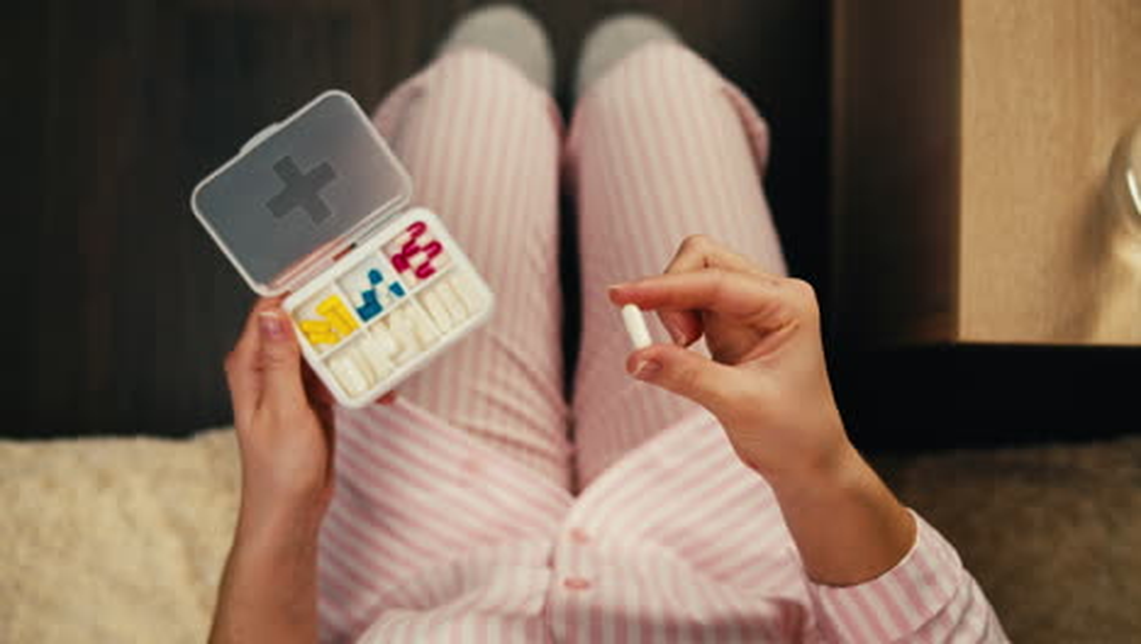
The longest visible dimension of the white pill organizer is 13.7 centimeters.
For the clear plastic lid, the width is 9.3 centimeters.
Looking through the camera, the white pill organizer is about 54.2 centimeters away.
